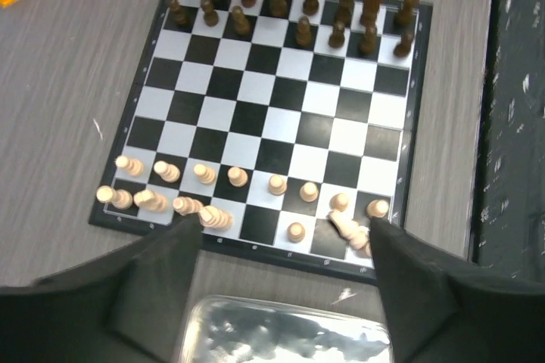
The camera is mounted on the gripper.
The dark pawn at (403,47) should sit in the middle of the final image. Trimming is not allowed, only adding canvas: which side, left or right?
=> Right.
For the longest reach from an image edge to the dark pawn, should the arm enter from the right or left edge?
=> Left.
